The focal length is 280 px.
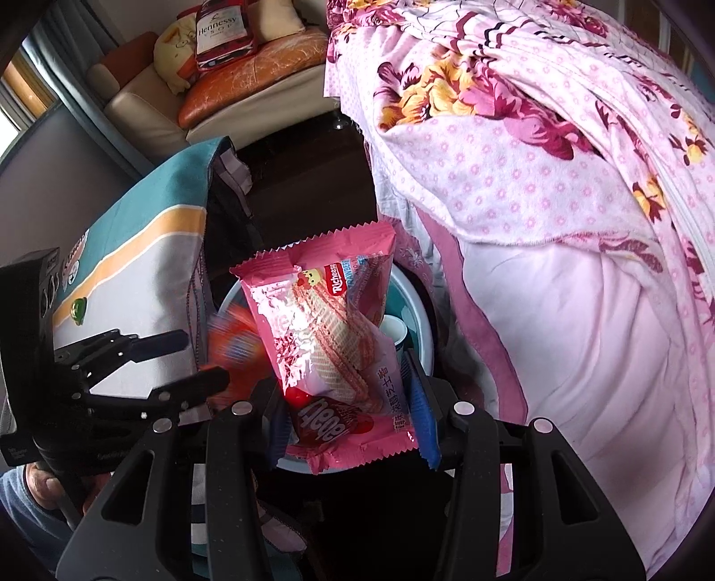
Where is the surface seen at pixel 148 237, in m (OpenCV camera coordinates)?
(-0.286, -0.071, 0.302)

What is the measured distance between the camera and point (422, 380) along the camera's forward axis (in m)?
0.092

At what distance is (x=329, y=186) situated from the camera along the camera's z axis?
3.185ft

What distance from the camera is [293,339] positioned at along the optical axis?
0.086m

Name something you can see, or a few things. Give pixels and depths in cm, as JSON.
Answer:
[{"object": "bin", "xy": [422, 331], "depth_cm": 22.9}, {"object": "sofa", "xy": [250, 76], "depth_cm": 71.0}, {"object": "pink wafer wrapper", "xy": [322, 322], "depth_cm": 8.5}]

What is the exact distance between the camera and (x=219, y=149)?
411mm

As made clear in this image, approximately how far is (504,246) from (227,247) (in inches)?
24.74

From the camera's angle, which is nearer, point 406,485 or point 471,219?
point 471,219

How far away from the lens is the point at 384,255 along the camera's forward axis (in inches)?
3.88

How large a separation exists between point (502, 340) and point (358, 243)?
5.44 inches

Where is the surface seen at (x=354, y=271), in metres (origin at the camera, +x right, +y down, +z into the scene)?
(0.001, -0.005, 0.091)

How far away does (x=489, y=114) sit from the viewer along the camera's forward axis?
0.471ft

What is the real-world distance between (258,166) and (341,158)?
403 mm

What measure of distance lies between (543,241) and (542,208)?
0.059 ft

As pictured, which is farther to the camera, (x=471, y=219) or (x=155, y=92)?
(x=155, y=92)

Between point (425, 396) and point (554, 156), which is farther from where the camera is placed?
point (554, 156)

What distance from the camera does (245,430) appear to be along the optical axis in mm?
68

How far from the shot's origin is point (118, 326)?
0.846ft
